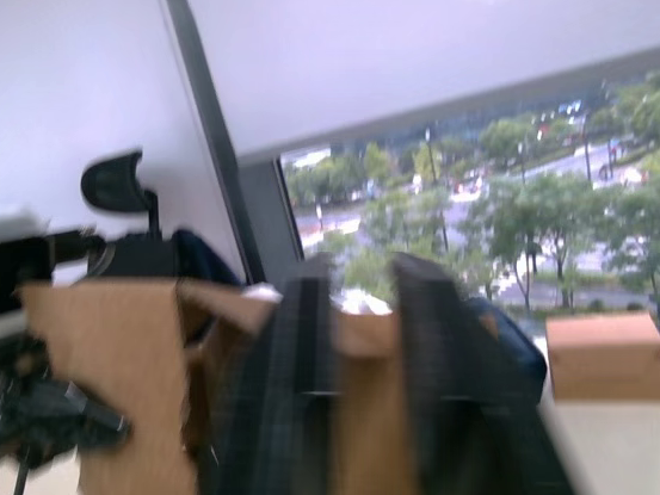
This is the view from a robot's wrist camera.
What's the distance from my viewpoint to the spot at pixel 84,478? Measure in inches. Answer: about 8.2 in
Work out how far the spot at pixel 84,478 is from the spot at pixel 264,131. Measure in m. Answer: about 0.924 m
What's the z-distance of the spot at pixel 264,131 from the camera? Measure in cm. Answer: about 105.6 cm
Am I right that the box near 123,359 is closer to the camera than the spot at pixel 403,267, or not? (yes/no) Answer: no
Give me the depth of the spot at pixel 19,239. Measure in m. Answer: about 0.211 m
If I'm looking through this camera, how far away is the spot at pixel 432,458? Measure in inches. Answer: about 2.8 in
